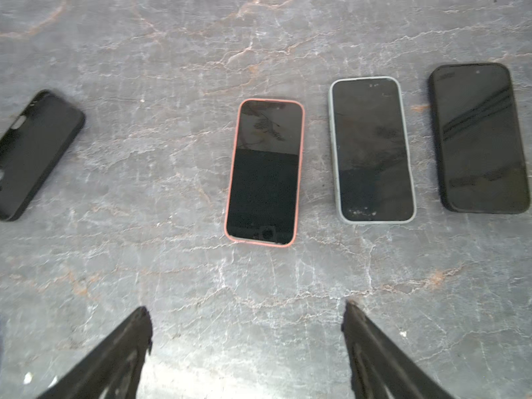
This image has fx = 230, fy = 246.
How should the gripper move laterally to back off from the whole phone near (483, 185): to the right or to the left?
left

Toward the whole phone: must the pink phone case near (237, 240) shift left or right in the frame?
right

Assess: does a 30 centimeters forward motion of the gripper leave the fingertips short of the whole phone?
Nope

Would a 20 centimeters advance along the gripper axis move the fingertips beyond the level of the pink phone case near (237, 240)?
Yep

